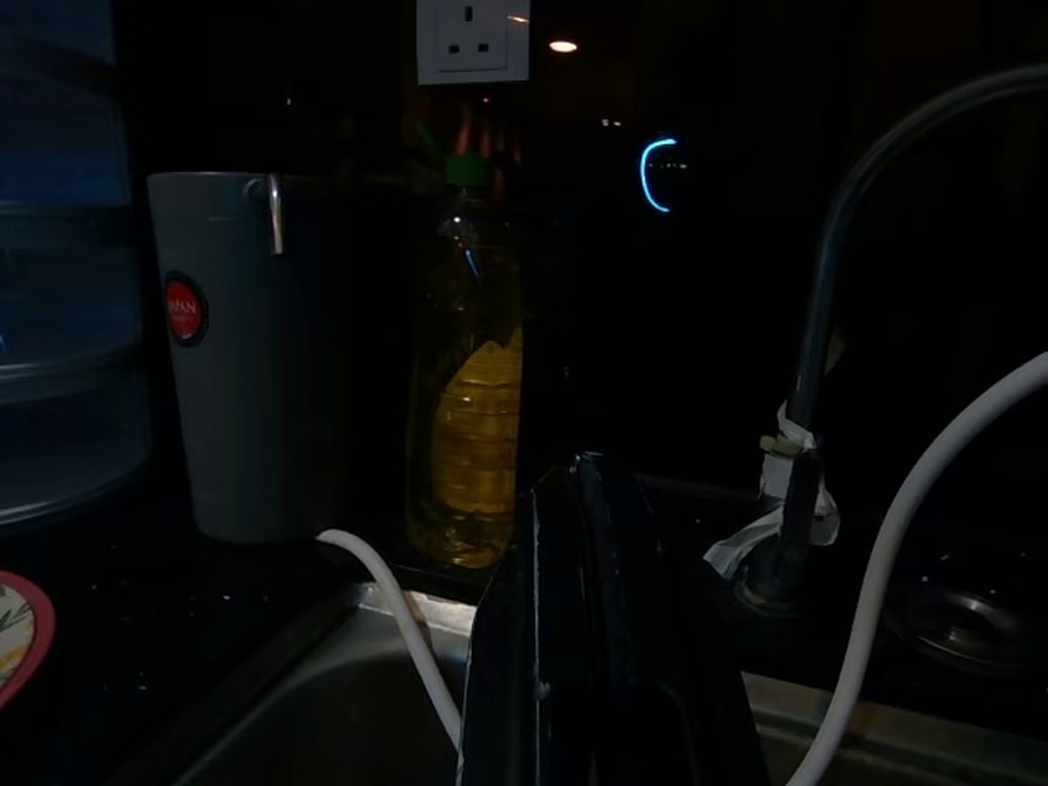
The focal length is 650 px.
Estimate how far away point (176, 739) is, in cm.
30.0
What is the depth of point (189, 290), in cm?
39.4
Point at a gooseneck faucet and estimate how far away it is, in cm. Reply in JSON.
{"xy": [776, 564], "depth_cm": 35.6}
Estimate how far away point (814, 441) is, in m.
0.36
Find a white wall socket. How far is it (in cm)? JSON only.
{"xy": [467, 40], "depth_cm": 42.9}
